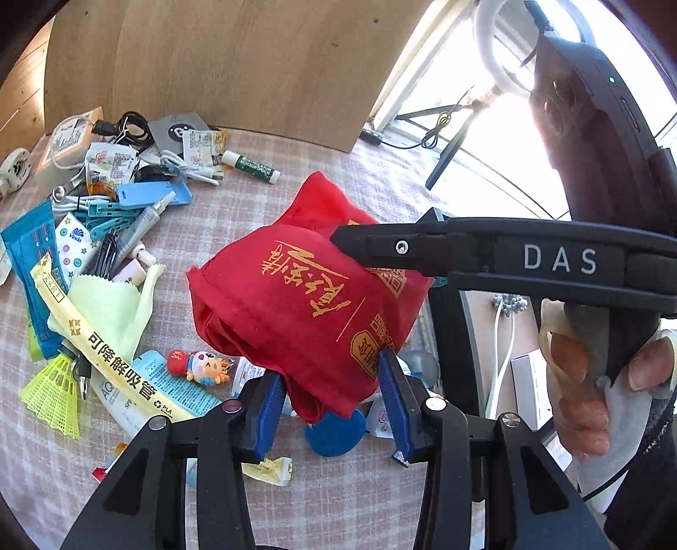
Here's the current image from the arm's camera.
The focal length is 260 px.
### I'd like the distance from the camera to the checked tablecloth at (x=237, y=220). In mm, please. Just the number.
240

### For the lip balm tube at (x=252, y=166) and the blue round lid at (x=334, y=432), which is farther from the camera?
lip balm tube

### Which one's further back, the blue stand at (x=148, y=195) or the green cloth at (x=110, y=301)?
blue stand

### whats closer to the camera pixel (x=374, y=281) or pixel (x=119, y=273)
pixel (x=374, y=281)

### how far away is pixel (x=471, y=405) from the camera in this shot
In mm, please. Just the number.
214

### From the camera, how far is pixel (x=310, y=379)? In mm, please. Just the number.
99

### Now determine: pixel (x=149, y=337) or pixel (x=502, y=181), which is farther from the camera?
pixel (x=502, y=181)

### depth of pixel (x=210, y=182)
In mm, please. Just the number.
231

